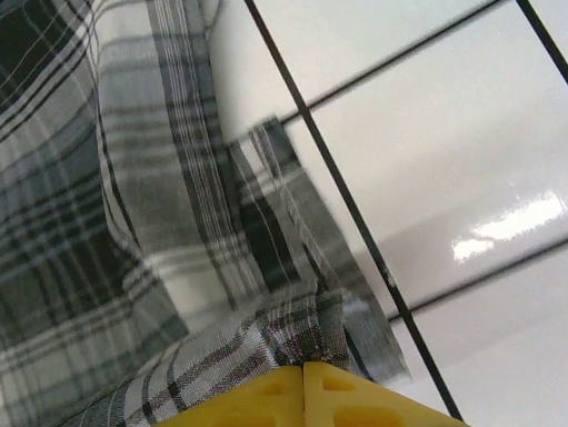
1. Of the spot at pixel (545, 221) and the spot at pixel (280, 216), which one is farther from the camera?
the spot at pixel (280, 216)
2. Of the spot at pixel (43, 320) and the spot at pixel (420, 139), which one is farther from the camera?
the spot at pixel (43, 320)
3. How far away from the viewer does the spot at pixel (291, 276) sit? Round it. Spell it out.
twenty centimetres
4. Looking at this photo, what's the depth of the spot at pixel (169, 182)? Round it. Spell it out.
twenty centimetres
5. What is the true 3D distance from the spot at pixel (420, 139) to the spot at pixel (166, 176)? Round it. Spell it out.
twelve centimetres
